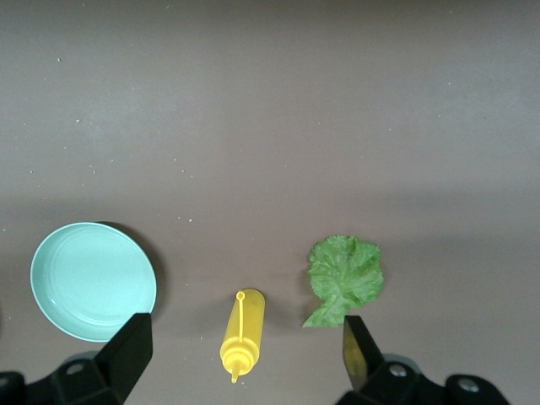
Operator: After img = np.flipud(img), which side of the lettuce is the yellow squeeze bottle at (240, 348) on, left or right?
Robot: Left
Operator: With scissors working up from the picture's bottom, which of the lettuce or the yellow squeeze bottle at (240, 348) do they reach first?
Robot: The yellow squeeze bottle
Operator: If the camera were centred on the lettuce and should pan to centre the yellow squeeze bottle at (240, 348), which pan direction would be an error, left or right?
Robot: Right
